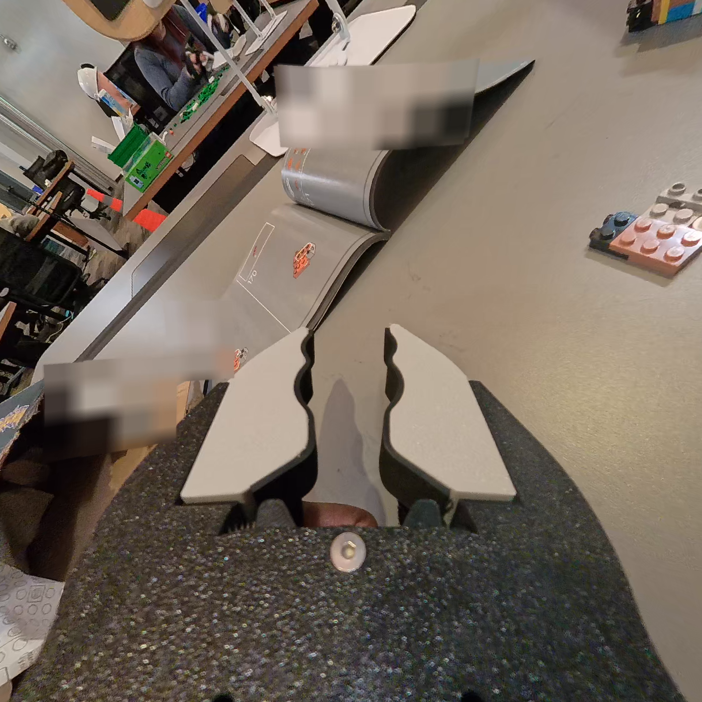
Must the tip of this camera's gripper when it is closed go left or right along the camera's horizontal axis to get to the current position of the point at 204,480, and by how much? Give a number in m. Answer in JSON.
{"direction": "left", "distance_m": 0.032}

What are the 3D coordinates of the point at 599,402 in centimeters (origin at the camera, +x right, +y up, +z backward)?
(9.4, -2.0, -11.2)

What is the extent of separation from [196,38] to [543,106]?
2377 mm

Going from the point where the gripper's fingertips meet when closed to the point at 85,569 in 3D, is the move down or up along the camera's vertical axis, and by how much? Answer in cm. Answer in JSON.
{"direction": "down", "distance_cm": 4.7}

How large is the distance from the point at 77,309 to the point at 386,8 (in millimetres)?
4471

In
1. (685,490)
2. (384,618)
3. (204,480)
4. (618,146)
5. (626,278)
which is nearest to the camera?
(384,618)

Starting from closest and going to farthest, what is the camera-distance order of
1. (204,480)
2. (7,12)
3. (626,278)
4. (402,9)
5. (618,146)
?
(204,480) → (626,278) → (618,146) → (402,9) → (7,12)

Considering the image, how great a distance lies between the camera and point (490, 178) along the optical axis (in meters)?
0.18

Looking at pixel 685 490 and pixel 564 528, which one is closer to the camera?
pixel 564 528

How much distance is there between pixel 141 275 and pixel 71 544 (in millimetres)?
355

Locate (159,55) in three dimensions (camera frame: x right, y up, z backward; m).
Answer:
(-1.079, 1.667, -1.663)

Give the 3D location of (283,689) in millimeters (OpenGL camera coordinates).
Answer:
(-8, -42, -37)

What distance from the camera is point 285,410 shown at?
8.3 cm

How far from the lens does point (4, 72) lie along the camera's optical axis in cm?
490.3

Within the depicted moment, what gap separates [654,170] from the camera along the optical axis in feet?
0.44

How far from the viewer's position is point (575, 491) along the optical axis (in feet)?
0.21

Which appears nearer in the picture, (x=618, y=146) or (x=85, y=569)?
(x=85, y=569)

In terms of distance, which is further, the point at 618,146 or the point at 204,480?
the point at 618,146

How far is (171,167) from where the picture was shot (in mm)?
1288

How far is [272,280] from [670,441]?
0.784 ft

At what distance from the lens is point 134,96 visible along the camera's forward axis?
8.534 feet

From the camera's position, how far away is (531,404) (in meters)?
0.12

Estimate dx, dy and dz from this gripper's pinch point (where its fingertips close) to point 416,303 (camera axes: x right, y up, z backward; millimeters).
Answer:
(39, 19, -29)

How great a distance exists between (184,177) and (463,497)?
6.110 feet

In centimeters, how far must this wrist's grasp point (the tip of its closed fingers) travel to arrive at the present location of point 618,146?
16.6

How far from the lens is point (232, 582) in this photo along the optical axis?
0.151ft

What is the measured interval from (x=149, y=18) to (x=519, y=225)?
455 millimetres
